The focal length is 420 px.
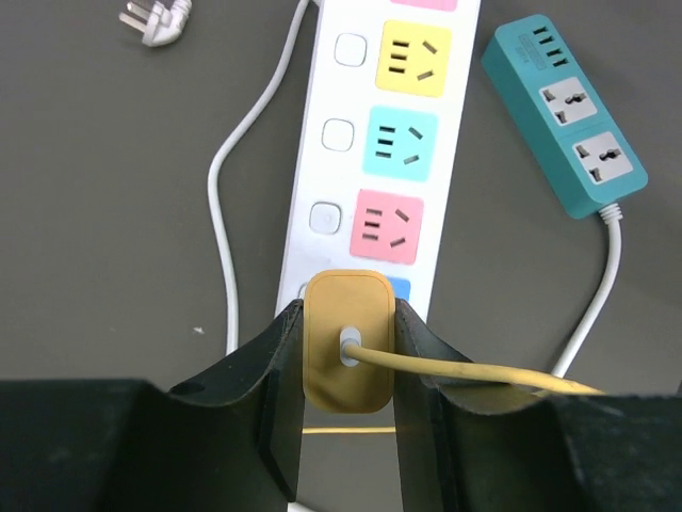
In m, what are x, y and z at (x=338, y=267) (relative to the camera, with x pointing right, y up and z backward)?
(-0.004, -0.005, -0.213)

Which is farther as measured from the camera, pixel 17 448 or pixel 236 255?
pixel 236 255

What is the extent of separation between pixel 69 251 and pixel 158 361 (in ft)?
0.34

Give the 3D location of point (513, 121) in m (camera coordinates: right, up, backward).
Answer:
(0.135, 0.110, -0.336)

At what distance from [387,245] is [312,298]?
8.6 cm

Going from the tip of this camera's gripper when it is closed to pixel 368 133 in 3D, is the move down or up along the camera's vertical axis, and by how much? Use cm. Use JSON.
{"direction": "up", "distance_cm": 8.0}

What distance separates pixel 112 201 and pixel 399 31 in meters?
0.23

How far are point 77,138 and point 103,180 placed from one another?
0.04 metres

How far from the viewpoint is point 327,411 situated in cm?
12.9

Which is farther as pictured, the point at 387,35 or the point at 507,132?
the point at 507,132

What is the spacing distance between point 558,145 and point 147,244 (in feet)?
1.00

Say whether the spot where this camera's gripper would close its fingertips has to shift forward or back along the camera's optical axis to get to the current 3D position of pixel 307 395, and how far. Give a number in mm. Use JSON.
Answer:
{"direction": "back", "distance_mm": 20}

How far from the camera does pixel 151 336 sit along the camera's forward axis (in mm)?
283

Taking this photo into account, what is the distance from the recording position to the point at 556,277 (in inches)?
12.01

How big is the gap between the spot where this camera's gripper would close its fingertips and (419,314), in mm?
79

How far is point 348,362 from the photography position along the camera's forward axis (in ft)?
0.41

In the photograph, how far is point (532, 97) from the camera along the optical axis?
307 mm

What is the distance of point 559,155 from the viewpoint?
0.989 ft

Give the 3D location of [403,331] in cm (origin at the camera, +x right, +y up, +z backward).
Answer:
(1.6, -2.1, -11.6)

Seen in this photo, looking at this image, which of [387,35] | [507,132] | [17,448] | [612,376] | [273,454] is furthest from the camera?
[507,132]

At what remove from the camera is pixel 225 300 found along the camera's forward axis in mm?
291

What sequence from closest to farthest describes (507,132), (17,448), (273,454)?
1. (17,448)
2. (273,454)
3. (507,132)

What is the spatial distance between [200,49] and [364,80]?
0.676 feet

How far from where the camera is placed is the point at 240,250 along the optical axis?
30.1cm

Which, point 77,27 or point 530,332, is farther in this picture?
point 77,27

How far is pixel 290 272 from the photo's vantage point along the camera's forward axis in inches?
8.56

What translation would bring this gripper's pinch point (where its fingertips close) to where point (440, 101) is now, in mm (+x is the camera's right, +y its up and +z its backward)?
(45, 95, -55)
